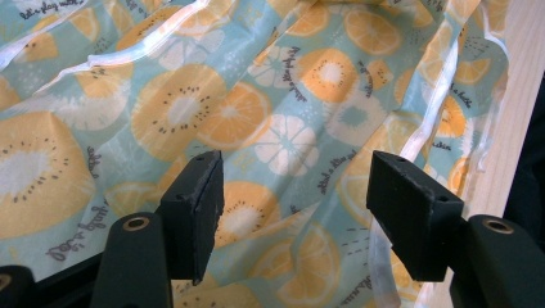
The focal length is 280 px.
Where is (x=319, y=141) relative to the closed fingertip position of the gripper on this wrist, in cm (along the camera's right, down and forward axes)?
(2.1, -1.5, 6.8)

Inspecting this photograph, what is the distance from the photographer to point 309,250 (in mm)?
125

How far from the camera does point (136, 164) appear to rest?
130 millimetres

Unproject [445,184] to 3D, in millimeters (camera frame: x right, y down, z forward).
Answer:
(113, 20, 181)

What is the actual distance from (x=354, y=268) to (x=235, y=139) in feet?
0.326

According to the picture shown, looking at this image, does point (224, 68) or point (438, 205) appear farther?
point (224, 68)

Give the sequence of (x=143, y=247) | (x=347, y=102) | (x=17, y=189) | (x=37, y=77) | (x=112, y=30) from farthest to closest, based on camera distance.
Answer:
(x=347, y=102) → (x=112, y=30) → (x=37, y=77) → (x=17, y=189) → (x=143, y=247)

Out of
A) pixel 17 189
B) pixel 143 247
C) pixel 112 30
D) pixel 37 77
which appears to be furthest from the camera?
pixel 112 30

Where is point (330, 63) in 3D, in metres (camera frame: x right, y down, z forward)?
(0.044, -0.068, 0.208)

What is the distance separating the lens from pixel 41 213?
97 millimetres

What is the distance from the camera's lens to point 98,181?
121 mm

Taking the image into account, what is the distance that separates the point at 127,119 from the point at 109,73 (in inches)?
0.95

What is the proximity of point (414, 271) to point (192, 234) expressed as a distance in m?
0.059

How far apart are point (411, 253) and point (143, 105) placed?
0.416ft

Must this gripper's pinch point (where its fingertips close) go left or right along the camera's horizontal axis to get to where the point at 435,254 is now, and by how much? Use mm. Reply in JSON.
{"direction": "right", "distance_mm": 33}

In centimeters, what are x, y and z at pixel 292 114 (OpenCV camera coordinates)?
(1.3, -2.6, 18.6)

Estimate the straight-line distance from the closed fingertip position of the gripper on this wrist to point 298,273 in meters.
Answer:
0.048

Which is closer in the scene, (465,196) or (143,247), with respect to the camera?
(143,247)

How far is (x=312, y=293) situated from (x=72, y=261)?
0.095 m

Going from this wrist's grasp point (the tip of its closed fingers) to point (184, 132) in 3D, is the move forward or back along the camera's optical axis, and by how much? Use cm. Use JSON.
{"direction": "forward", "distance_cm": 2.6}

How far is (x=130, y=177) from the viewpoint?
5.05 inches

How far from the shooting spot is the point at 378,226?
0.093 m

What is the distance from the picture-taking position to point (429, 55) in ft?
0.474

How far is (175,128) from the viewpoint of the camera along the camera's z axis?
0.449ft

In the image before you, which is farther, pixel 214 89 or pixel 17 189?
pixel 214 89

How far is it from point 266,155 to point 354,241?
0.251ft

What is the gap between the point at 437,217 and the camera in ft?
0.227
